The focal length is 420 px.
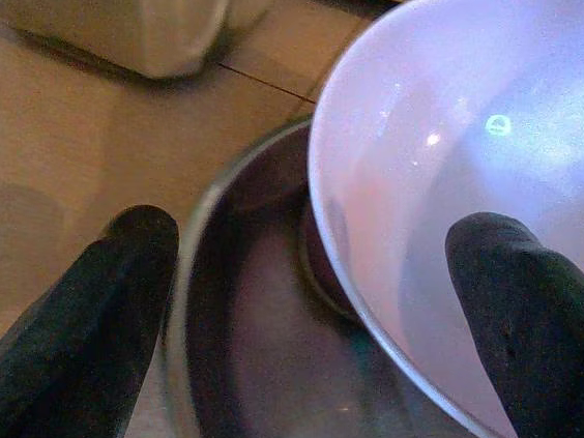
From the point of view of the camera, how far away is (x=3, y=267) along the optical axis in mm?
137

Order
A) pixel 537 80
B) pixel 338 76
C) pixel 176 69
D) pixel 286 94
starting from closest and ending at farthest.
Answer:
pixel 338 76 → pixel 537 80 → pixel 176 69 → pixel 286 94

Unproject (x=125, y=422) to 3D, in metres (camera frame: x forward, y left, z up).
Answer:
(0.075, 0.030, -0.036)

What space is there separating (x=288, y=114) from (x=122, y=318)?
152 millimetres

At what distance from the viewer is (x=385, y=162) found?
0.144 meters

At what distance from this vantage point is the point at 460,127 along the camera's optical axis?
0.494 ft

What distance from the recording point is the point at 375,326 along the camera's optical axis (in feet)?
0.275

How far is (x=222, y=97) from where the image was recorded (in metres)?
0.202

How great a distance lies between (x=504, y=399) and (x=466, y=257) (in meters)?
0.029

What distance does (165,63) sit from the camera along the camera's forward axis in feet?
0.553

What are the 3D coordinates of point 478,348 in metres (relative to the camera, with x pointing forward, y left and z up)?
(0.090, -0.040, -0.028)

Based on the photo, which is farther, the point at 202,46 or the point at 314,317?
the point at 202,46

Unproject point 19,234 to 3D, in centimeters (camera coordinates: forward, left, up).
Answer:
(14.4, 9.6, -0.5)

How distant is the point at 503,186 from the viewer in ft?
0.505

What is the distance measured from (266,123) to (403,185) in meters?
0.077

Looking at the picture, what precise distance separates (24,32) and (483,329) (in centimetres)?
24.3

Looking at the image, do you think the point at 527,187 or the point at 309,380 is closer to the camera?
the point at 309,380

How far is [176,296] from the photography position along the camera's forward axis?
10.9 centimetres

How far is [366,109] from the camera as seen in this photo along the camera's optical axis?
0.134 meters

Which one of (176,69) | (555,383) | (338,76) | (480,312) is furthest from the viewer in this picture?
(176,69)

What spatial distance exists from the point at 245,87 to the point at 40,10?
92 millimetres

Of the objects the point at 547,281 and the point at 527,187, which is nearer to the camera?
the point at 547,281

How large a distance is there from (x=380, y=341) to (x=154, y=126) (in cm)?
14.4
